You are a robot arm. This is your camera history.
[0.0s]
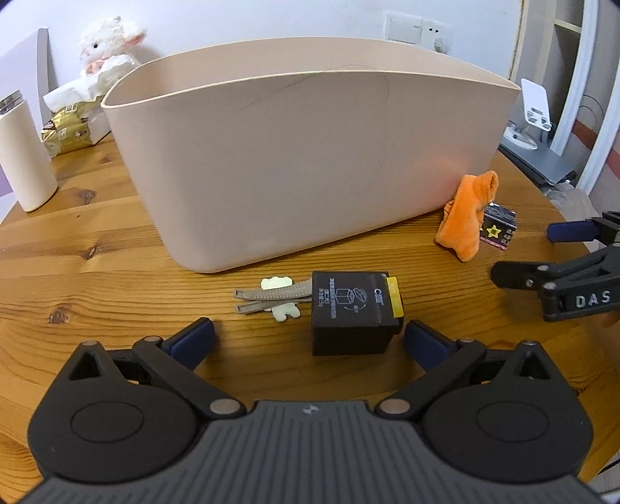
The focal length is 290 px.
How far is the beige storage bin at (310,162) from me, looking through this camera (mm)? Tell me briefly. I'd estimate 131 millimeters.
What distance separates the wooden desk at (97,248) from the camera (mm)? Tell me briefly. 193 millimeters, roughly.
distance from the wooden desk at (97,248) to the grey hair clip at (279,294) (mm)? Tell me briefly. They're about 167 millimeters apart.
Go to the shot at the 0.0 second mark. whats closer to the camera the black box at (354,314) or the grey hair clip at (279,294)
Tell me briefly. The black box is closer to the camera.
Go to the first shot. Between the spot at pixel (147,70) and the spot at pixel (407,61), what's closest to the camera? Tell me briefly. That would be the spot at pixel (147,70).
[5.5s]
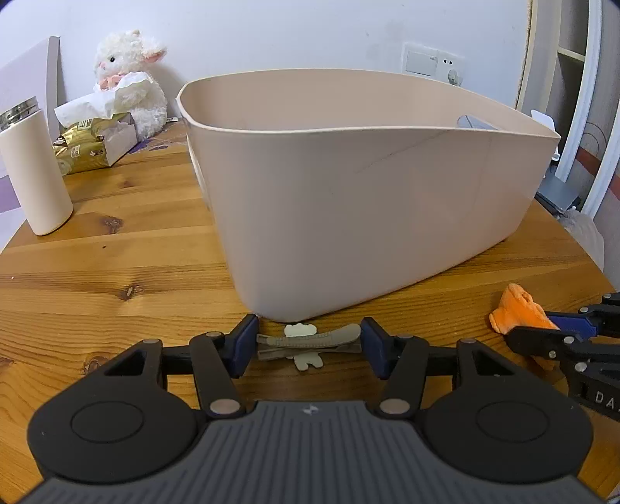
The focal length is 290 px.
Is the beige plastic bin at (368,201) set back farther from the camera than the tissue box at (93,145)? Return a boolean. false
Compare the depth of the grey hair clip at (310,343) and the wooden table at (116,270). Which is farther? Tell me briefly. It would be the wooden table.
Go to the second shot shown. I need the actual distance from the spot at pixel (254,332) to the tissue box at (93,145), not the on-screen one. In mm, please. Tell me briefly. Roughly 407 millimeters in a straight line.
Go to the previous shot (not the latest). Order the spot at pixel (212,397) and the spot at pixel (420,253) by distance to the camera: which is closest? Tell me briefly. I'd say the spot at pixel (212,397).
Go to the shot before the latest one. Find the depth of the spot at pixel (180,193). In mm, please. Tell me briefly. It's about 118 millimeters away.
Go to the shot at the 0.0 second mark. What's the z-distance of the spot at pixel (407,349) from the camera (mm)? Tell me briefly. I'd say 135 millimeters.
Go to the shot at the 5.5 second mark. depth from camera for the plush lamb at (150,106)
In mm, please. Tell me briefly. 419 millimeters, roughly.
